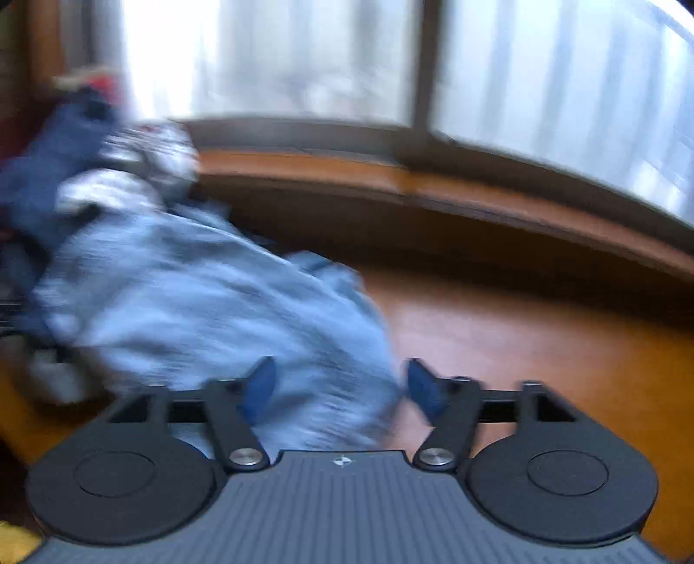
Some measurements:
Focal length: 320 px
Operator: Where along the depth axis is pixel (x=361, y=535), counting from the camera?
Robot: Approximately 0.042 m
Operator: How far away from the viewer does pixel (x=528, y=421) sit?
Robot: Approximately 0.071 m
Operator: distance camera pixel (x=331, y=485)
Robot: Approximately 0.055 m
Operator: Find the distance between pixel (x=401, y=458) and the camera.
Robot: Approximately 0.063 m
